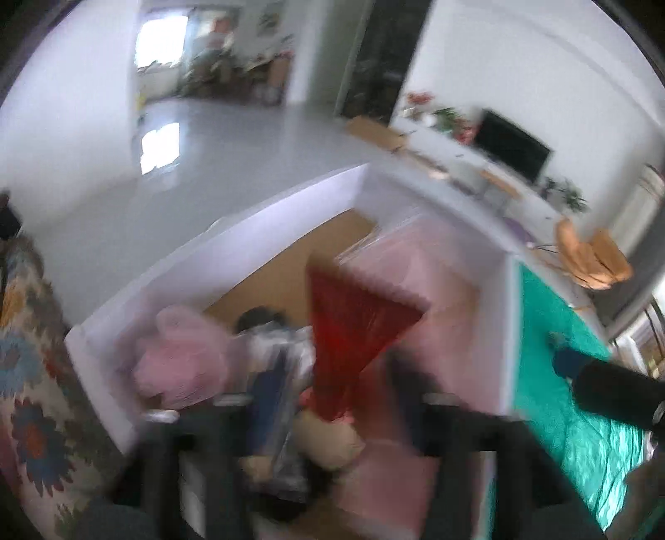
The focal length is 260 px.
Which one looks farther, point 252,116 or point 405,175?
point 252,116

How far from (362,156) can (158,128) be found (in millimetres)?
2349

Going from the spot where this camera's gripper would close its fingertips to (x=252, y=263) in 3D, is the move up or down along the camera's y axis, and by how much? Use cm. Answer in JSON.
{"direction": "up", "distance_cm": 6.1}

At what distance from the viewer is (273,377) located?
0.285ft

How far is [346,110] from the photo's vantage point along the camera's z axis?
107.38 inches

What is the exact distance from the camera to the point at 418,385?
80mm

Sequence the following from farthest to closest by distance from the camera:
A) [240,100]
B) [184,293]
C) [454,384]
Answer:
[240,100], [454,384], [184,293]

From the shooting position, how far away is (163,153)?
160.5 centimetres

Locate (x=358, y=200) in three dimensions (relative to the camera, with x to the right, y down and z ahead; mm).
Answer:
(41, -157, 460)

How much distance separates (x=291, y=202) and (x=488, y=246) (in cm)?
31.0

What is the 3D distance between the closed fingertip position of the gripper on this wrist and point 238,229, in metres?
0.187

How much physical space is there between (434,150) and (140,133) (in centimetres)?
327.5

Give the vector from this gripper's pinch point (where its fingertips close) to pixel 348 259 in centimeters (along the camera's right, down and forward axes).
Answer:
(1.9, -7.2, 24.8)

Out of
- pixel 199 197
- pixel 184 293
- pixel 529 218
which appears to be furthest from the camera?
pixel 529 218

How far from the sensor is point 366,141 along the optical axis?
8.205ft

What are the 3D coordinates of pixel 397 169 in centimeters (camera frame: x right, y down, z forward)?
(56.6, -106.9, 216.9)

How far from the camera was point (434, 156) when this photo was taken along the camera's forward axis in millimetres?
2401

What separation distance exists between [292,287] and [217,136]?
2443 mm

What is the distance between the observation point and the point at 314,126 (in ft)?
8.508

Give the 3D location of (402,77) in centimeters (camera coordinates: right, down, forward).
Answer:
(74.4, -232.6, 210.8)

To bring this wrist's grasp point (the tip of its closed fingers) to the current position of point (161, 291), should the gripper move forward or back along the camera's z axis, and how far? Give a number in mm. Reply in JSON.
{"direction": "forward", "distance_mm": 70}

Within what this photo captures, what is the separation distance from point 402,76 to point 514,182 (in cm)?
167.7

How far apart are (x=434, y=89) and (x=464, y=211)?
60.56 inches

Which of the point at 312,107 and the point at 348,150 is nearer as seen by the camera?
the point at 348,150

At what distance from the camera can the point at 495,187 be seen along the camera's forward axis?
6.982 ft

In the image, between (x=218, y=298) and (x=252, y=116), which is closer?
(x=218, y=298)

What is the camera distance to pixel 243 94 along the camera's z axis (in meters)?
2.935
